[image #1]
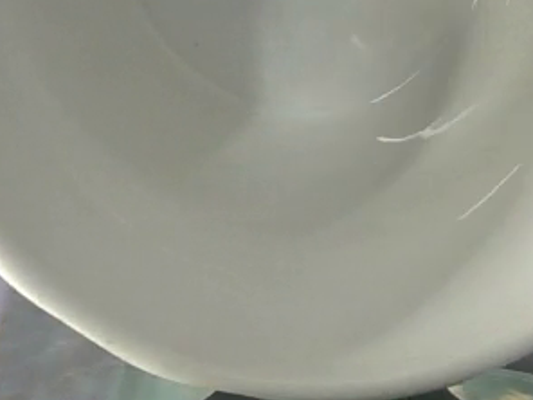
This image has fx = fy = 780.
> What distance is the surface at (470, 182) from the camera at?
Its depth is about 10.8 cm.
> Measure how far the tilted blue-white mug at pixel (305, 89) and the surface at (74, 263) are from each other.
Approximately 5.4 cm.
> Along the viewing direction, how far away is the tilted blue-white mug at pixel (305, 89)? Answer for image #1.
13.0 cm from the camera.
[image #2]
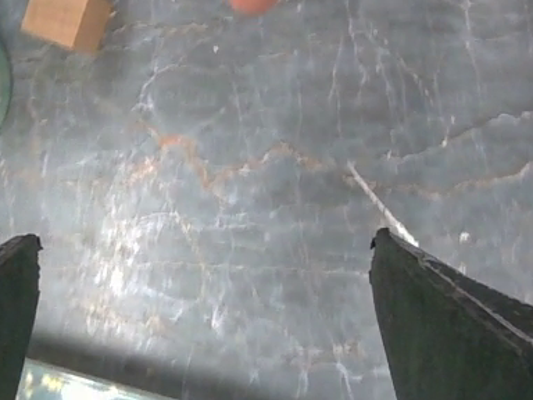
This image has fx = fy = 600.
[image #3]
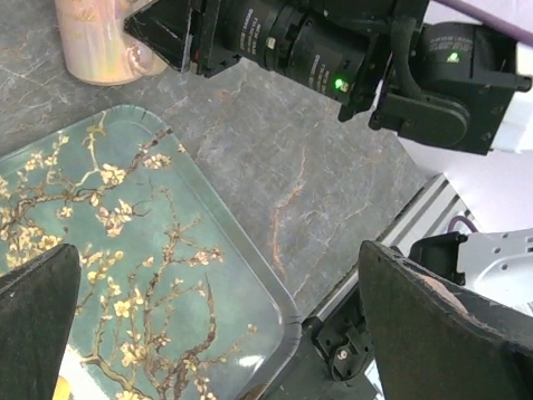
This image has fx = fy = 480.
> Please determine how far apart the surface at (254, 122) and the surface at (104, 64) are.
Straight line: 21.1 cm.
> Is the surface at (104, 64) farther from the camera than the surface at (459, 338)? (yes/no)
Yes
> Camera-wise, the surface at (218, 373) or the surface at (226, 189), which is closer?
The surface at (218, 373) is closest.
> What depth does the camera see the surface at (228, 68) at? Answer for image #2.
The camera is 25.8 cm from the surface at (228, 68).
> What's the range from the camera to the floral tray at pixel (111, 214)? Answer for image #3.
Somewhere near 44.0 cm.
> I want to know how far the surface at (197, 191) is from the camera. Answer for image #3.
Looks like 50.6 cm.
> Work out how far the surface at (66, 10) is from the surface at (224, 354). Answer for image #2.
approx 16.3 cm
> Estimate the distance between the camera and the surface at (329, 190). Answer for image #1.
Its depth is about 11.7 cm.
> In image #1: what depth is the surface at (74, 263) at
About 9.2 cm from the camera.
